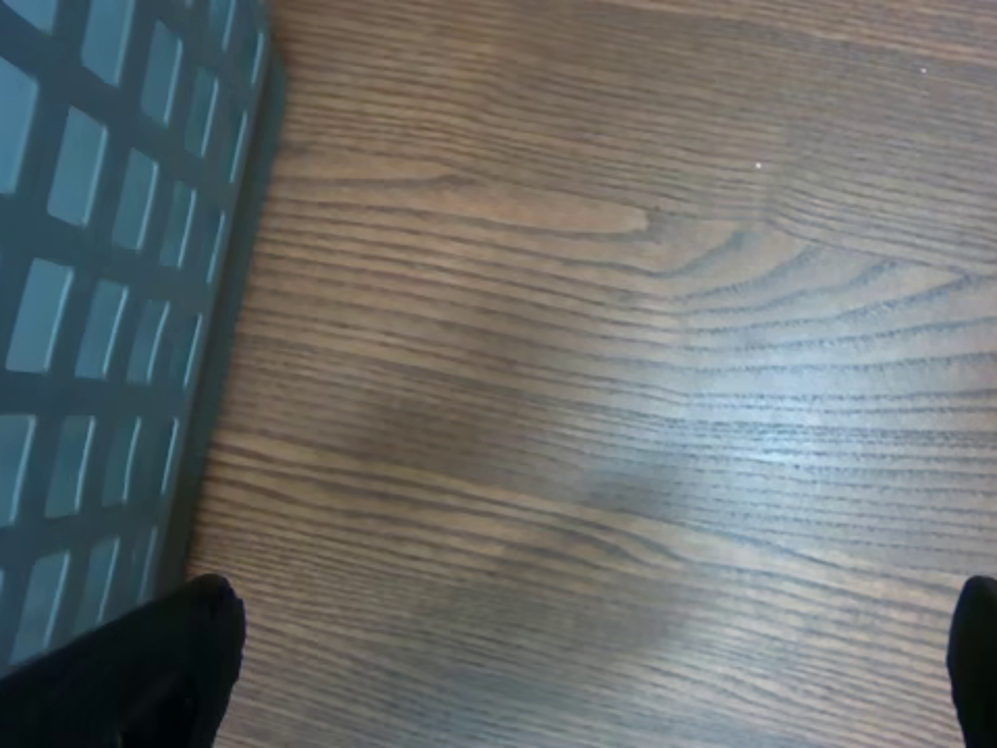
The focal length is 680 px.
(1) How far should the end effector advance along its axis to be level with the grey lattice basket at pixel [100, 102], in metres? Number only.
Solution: 0.104
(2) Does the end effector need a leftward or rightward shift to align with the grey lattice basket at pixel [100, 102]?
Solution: left
